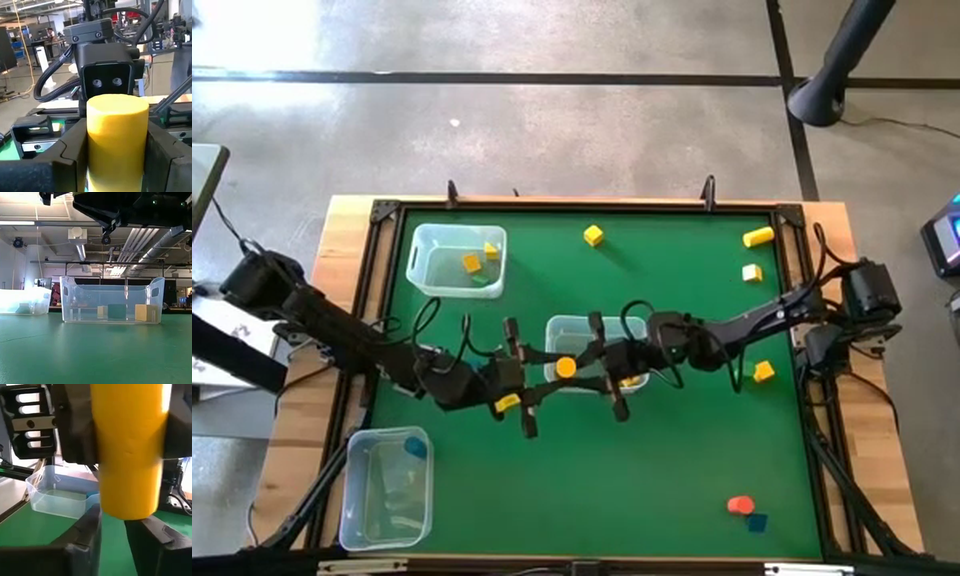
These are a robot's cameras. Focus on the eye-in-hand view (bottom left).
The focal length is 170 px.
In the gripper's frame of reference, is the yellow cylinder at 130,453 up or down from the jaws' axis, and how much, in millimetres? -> The yellow cylinder at 130,453 is 42 millimeters up.
